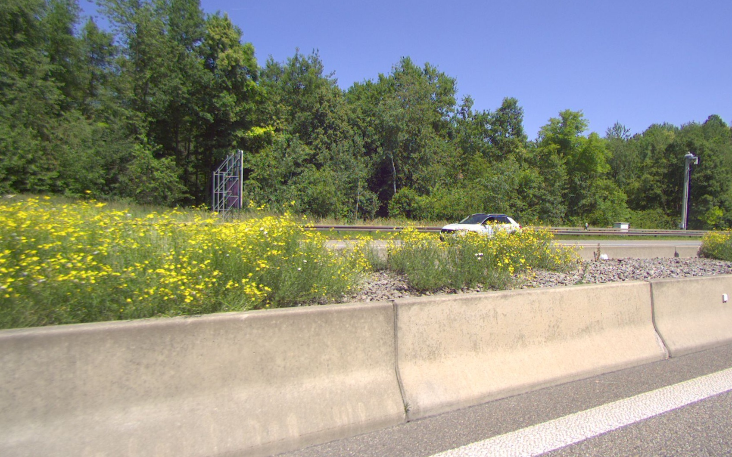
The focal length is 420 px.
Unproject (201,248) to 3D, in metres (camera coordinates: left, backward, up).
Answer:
(1.23, -3.22, -0.15)

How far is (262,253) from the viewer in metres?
3.48

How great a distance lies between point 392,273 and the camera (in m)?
5.13

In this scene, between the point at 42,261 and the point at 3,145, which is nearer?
the point at 42,261

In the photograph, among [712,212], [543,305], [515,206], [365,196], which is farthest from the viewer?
[712,212]

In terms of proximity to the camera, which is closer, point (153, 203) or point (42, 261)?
point (42, 261)

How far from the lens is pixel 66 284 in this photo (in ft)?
8.65

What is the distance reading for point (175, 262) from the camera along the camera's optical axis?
2.91 metres

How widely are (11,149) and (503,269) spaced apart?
28474mm

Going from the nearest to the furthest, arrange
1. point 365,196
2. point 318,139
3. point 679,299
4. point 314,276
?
point 314,276 → point 679,299 → point 318,139 → point 365,196

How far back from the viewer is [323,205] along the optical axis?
3333cm

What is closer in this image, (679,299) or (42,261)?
(42,261)

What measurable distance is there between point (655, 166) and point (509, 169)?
28776 mm

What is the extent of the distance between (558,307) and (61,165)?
99.3ft

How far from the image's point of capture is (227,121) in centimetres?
3589

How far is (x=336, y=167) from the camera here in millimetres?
35000

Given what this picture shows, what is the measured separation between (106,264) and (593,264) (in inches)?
265

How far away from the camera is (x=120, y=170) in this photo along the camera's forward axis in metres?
31.4

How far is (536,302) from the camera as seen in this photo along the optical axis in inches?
157

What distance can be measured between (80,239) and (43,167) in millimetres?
28651

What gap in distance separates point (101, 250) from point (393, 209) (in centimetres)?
3509

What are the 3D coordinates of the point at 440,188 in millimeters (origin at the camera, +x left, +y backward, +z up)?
(-7060, -40013, 3692)

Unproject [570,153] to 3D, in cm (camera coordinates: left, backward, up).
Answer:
(-2386, -4832, 839)
